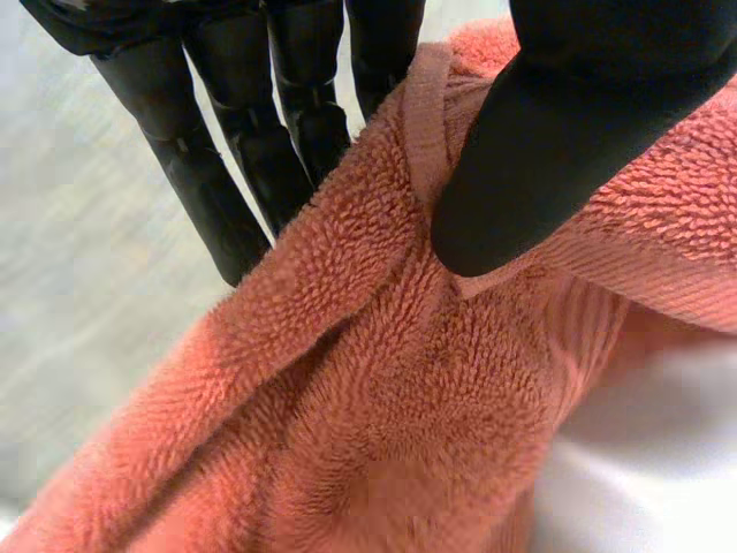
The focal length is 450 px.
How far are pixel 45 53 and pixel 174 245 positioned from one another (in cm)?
20.4

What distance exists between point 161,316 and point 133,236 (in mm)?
88

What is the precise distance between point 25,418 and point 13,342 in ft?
0.254

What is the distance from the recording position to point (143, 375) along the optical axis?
0.480 m

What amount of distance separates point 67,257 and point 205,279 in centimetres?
13.0

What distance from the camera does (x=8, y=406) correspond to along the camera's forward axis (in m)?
0.433

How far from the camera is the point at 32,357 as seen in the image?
0.436m

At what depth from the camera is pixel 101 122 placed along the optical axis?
43.5cm

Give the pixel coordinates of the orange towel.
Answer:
[381, 381]

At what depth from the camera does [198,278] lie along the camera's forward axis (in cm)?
49.2

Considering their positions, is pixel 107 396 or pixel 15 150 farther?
pixel 107 396

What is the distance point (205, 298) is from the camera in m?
0.499

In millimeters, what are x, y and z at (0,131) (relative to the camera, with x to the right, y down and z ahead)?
(-332, -134, 403)

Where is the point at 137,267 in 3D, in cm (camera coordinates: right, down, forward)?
(-24.0, -1.3, 46.5)

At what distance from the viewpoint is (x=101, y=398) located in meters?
0.466

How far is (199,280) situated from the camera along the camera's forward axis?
0.493m
